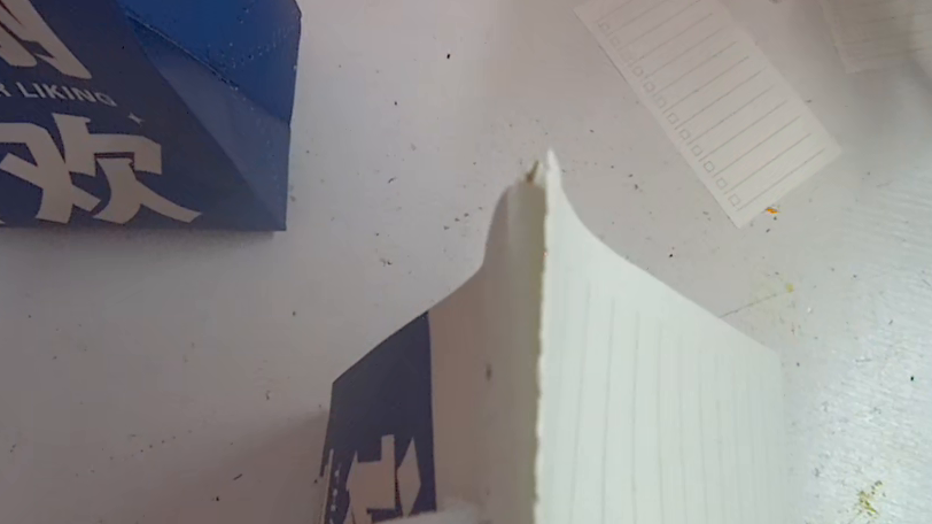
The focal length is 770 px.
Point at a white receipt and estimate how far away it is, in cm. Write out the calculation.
Pixel: (752, 140)
Opposite edges: (658, 120), (755, 46)
Span in the image = sqrt((755 - 658)^2 + (120 - 46)^2) = 122 px
True span ≈ 6.6 cm
Depth = focal length * true span / span in the image = 770 * 6.6 / 122 = 41.7 cm
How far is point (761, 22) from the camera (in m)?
0.412
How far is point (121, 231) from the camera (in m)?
0.368
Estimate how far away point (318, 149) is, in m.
0.383
